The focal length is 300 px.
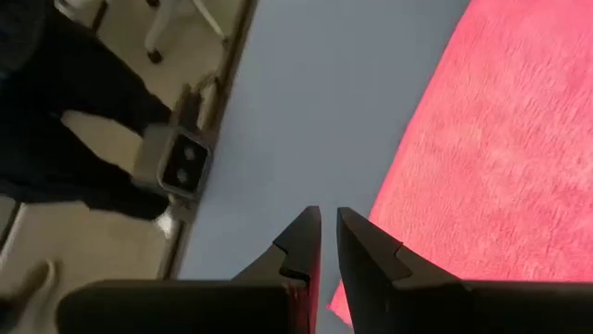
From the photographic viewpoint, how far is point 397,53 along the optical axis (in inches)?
9.64

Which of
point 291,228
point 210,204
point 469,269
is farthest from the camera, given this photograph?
point 210,204

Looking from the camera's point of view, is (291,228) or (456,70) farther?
(456,70)

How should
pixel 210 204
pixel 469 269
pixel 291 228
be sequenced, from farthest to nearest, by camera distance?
pixel 210 204 → pixel 469 269 → pixel 291 228

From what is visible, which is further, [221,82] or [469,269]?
[221,82]

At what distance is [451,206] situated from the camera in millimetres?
197

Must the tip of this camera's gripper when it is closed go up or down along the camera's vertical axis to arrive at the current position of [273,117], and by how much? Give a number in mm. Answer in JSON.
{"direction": "up", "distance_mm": 63}

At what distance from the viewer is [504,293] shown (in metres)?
0.034

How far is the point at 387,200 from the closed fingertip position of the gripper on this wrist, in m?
0.113

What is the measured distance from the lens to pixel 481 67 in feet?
0.718

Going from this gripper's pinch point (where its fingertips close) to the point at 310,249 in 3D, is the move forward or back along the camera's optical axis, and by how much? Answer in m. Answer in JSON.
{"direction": "back", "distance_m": 0.038}

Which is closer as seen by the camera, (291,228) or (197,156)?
(291,228)

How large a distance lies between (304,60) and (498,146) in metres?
0.168

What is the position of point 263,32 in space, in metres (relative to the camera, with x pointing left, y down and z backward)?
(0.034, -0.134, -0.292)

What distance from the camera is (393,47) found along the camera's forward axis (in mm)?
247

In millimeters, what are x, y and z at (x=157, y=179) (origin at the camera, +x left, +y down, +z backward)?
(100, 8, -211)

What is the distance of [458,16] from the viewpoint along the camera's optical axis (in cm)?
23.9

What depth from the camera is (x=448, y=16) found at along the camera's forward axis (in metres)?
0.242

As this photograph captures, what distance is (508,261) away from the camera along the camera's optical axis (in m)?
0.180

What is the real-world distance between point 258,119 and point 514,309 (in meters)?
0.245

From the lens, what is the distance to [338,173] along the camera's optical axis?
0.228 meters

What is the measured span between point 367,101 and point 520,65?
0.358 ft

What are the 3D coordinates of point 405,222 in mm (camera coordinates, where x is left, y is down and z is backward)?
(-72, 36, -202)

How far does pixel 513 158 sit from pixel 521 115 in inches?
1.25

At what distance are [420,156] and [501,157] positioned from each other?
0.051 m

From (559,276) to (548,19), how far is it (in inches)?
7.05

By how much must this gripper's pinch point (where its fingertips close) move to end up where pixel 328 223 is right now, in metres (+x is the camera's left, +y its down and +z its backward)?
(-0.011, 0.021, -0.110)
